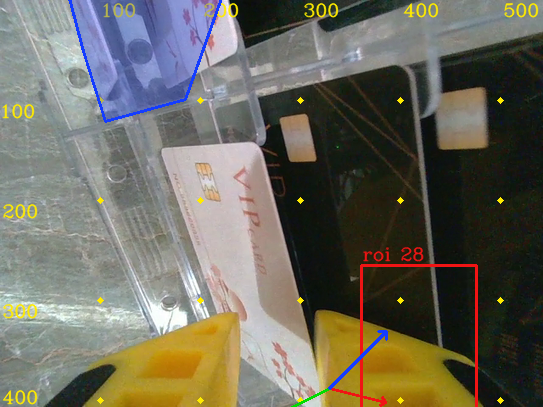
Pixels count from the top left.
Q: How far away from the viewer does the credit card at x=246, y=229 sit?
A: 8.7 centimeters.
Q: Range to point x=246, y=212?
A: 8.4 centimeters.
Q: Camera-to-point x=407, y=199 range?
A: 6.3 centimeters.
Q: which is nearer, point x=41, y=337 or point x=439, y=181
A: Point x=439, y=181.
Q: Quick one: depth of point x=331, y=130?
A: 6.9 centimeters.
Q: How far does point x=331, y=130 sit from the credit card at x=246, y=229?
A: 3.5 centimeters.
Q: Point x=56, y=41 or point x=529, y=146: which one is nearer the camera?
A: Point x=529, y=146.
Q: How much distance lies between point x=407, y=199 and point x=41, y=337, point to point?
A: 15.6 centimeters.
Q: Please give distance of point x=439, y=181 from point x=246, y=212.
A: 4.5 centimeters.
